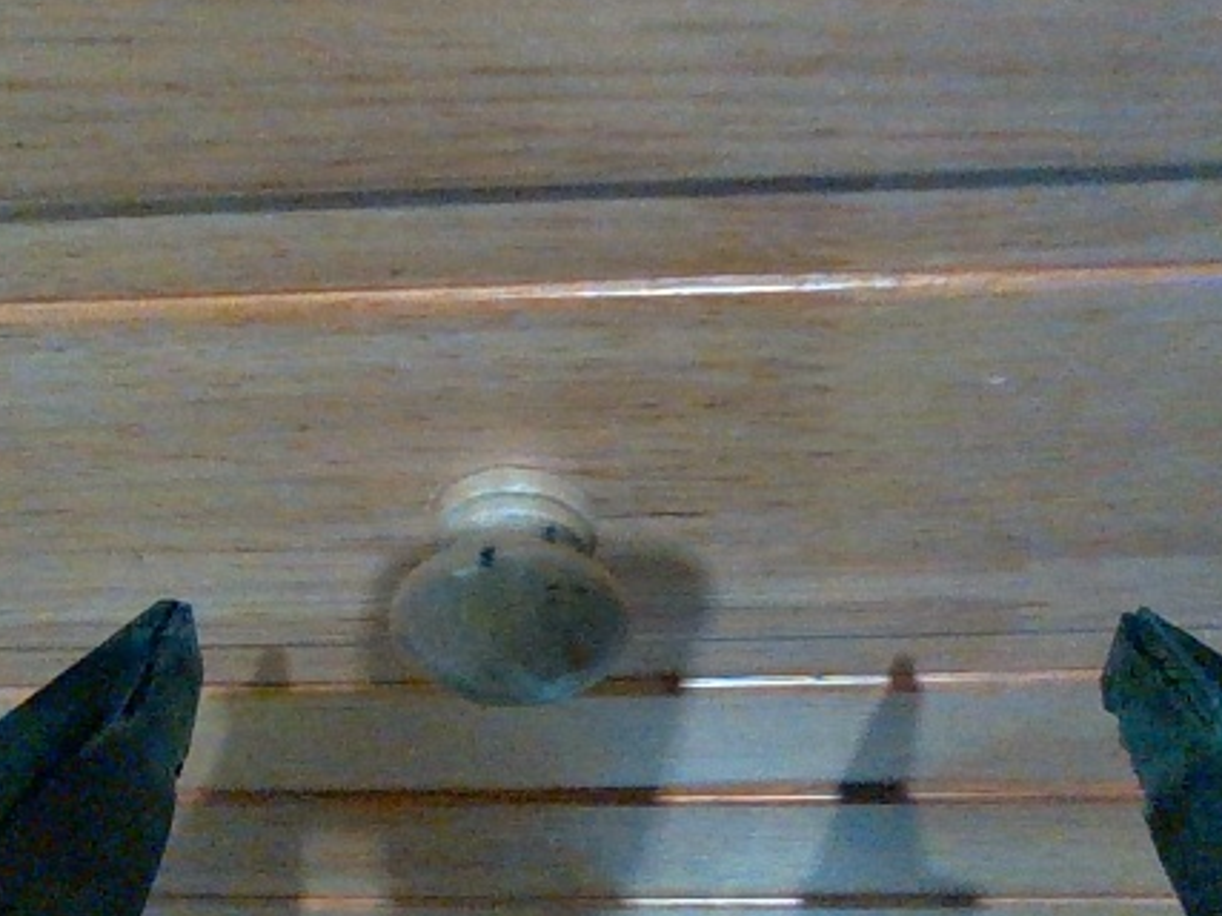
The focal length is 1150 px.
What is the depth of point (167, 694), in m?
0.093
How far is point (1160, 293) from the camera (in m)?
0.100
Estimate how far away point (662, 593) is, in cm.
13.2
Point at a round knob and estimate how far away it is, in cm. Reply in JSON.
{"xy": [513, 616], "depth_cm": 11.1}
